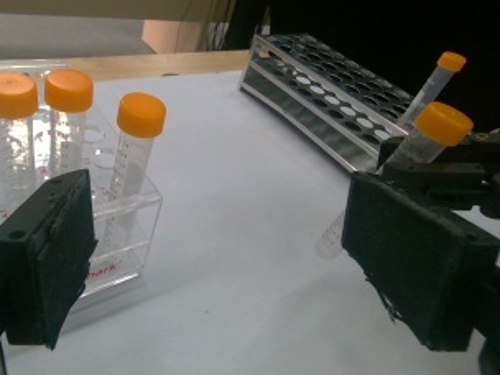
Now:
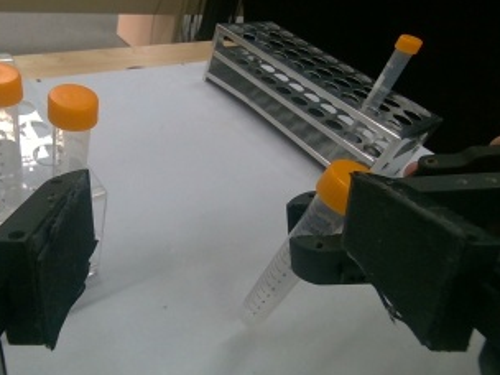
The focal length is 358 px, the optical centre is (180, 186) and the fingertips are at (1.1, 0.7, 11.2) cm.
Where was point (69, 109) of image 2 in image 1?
[140, 117]
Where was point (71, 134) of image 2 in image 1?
[136, 140]
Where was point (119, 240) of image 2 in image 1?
[165, 244]
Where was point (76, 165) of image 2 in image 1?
[133, 169]
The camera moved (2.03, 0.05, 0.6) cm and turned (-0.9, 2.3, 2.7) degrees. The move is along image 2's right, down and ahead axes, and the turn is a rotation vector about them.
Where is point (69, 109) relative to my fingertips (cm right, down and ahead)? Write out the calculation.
Match in image 1: (140, 117)
Lens distortion: small
Corrected for the turn = (140, 117) rotated by (0.9, -2.3, -2.7) degrees = (122, 113)
Shift in x = 122 − 69 = 53 px
Pixels from centre = 122 − 180 = -58 px
Depth = (focal length × move right − pixels from centre × move ahead) / shift = (358 × 2.03 − (-58) × 0.6) / 53 = (726.74 − (-34.8)) / 53 = 761.54 / 53 = 14.4 cm
Right of the camera = (x − centre x) × depth / focal length = (69 − 180) × 14.4 / 358 = -4.5 cm
Down from the camera = (y − centre y) × depth / focal length = (109 − 186) × 14.4 / 358 = -3.1 cm
Offset = (right, down, depth) − fingertips = (-4.5, -3.1, 14.4) − (1.1, 0.7, 11.2) = (-5.6, -3.8, 3.2) cm
Between the fingers? no
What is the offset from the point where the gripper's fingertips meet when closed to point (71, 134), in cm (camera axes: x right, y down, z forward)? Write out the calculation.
Match in image 1: (136, 140)
Lens distortion: small
Corrected for the turn = (136, 140) rotated by (0.9, -2.3, -2.7) degrees = (119, 136)
Shift in x = 119 − 71 = 48 px
Pixels from centre = 119 − 180 = -61 px
Depth = (focal length × move right − pixels from centre × move ahead) / shift = (358 × 2.03 − (-61) × 0.6) / 48 = (726.74 − (-36.6)) / 48 = 763.34 / 48 = 15.9 cm
Right of the camera = (x − centre x) × depth / focal length = (71 − 180) × 15.9 / 358 = -4.8 cm
Down from the camera = (y − centre y) × depth / focal length = (134 − 186) × 15.9 / 358 = -2.3 cm
Offset = (right, down, depth) − fingertips = (-4.8, -2.3, 15.9) − (1.1, 0.7, 11.2) = (-5.9, -3.0, 4.7) cm
Between the fingers? no
